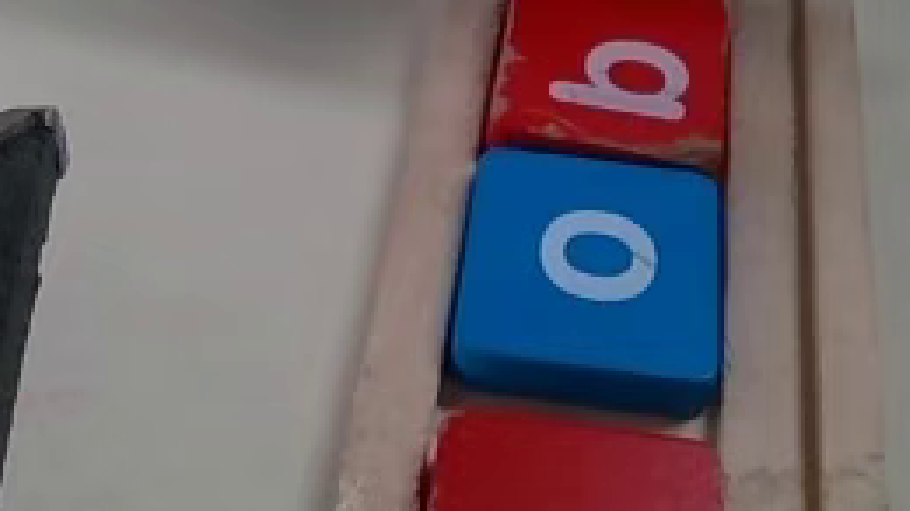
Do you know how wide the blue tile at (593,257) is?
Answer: 3.1 centimeters
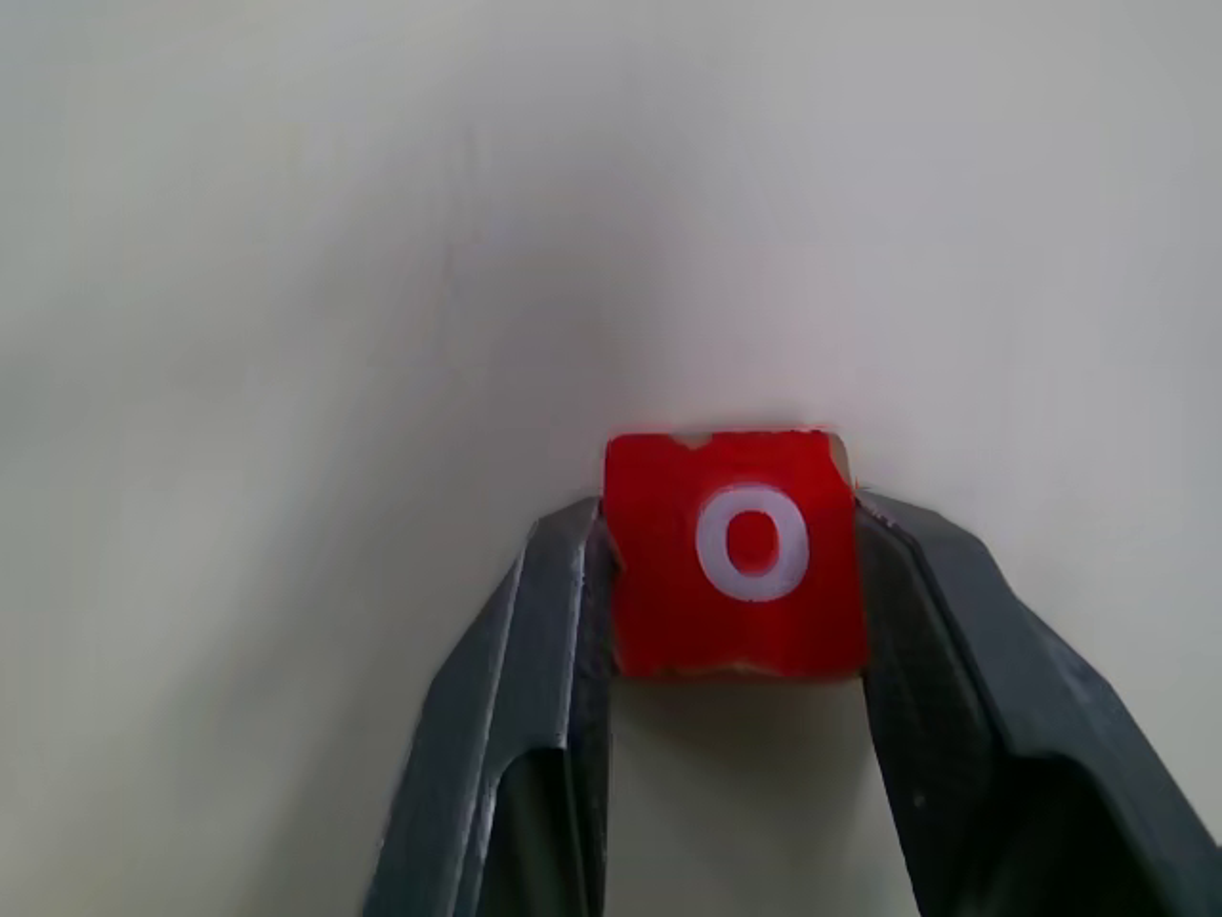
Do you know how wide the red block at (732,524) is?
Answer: 2.8 centimeters
